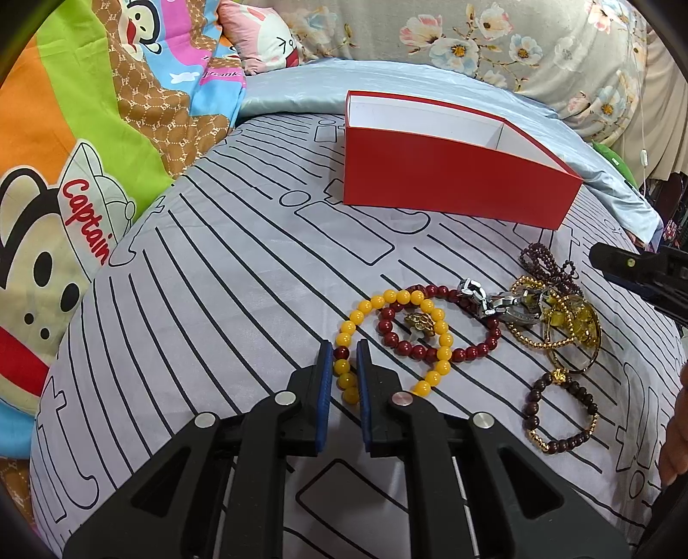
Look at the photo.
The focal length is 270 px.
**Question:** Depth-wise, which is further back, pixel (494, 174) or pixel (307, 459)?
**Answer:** Pixel (494, 174).

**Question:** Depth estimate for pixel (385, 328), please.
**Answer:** Around 13.2 cm.

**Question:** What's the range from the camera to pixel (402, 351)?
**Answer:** Around 12.6 cm.

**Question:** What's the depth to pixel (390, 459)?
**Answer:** Around 9.4 cm.

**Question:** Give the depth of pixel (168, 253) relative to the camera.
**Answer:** Around 16.4 cm.

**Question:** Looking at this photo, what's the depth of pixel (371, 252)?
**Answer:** Around 17.2 cm.

